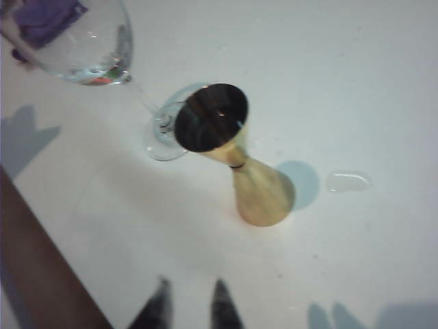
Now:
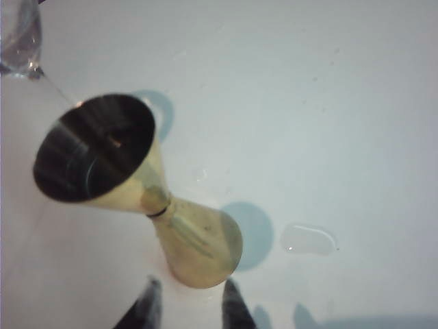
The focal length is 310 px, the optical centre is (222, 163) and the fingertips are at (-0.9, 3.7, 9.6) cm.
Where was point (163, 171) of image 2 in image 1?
[247, 135]
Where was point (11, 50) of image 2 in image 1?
[114, 65]
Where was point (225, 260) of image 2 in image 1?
[283, 203]
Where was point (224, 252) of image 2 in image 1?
[283, 197]
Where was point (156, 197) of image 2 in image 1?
[240, 153]
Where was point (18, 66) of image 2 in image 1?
[117, 77]
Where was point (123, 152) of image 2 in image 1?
[222, 121]
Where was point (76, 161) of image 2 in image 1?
[194, 127]
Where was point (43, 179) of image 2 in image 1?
[178, 136]
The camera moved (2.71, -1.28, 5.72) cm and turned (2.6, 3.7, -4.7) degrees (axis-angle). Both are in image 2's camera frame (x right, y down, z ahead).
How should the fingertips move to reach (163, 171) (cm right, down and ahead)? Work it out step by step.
Same point in image 1: (247, 135)
Lens distortion: small
Corrected for the turn = (247, 135) rotated by (-2.6, -3.7, 4.7) degrees = (229, 151)
Disparity in x = 229 - 163 = 66 px
Pixels from centre = 229 - 222 = 7 px
Depth = (focal length * move right - pixels from centre * move ahead) / disparity = (310 * 2.71 - 7 * 5.72) / 66 = (840.1 - 40.04) / 66 = 800.06 / 66 = 12.1 cm
Right of the camera = (x - centre x) * depth / focal length = (163 - 222) * 12.1 / 310 = -2.3 cm
Down from the camera = (y - centre y) * depth / focal length = (171 - 163) * 12.1 / 310 = 0.3 cm
Offset = (right, down, depth) - fingertips = (-2.3, 0.3, 12.1) - (-0.9, 3.7, 9.6) = (-1.4, -3.4, 2.5) cm
Between the fingers? no
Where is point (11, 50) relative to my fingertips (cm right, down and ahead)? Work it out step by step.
Same point in image 1: (114, 65)
Lens distortion: small
Corrected for the turn = (114, 65) rotated by (-2.6, -3.7, 4.7) degrees = (101, 69)
Disparity in x = 101 - 11 = 90 px
Pixels from centre = 101 - 222 = -121 px
Depth = (focal length * move right - pixels from centre * move ahead) / disparity = (310 * 2.71 - (-121) * 5.72) / 90 = (840.1 - (-692.12)) / 90 = 1532.22 / 90 = 17.0 cm
Right of the camera = (x - centre x) * depth / focal length = (11 - 222) * 17.0 / 310 = -11.6 cm
Down from the camera = (y - centre y) * depth / focal length = (50 - 163) * 17.0 / 310 = -6.2 cm
Offset = (right, down, depth) - fingertips = (-11.6, -6.2, 17.0) - (-0.9, 3.7, 9.6) = (-10.7, -9.9, 7.4) cm
Between the fingers? no
